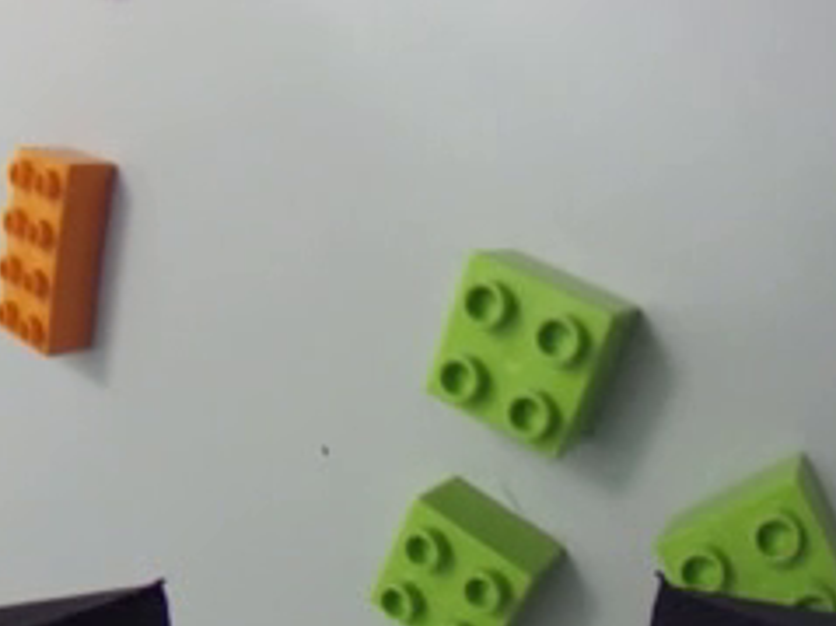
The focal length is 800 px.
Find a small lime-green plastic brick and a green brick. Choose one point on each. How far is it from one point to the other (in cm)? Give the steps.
Small lime-green plastic brick: at (466, 561), depth ≈ 16.7 cm
Green brick: at (757, 543), depth ≈ 13.1 cm
Offset across the image ≈ 5.1 cm
Depth offset = 16.7 − 13.1 = 3.6 cm
Total distance = √(offset across the image² + depth offset²) = √(5.1² + 3.6²) = 6.2 cm
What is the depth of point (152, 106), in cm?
21.7
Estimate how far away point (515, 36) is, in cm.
15.7
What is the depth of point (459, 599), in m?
0.166
